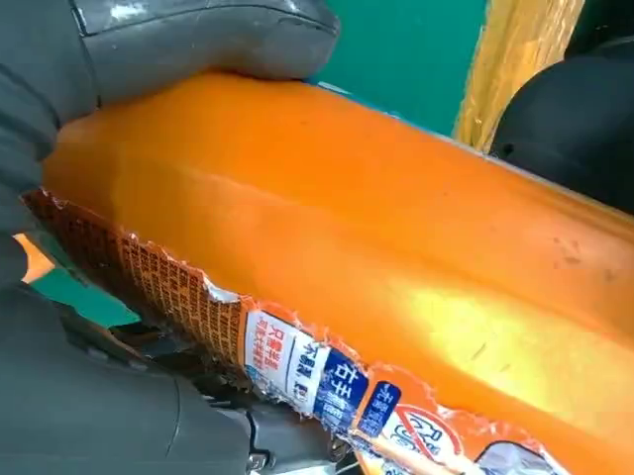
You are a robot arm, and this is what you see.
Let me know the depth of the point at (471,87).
About 41.9 cm from the camera.
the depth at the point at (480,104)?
About 43.4 cm.
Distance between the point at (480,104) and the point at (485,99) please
0.7 cm or so.
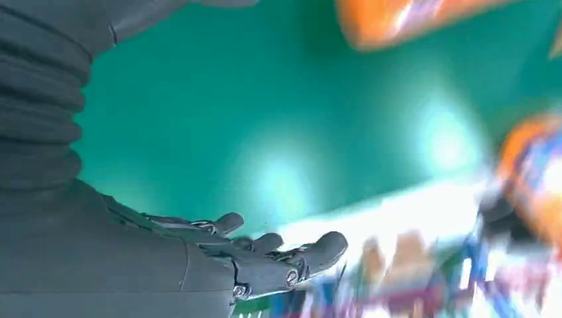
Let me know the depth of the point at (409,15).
About 21.3 cm from the camera.
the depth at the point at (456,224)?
About 89.5 cm.
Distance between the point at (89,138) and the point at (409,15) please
39.7 cm or so.
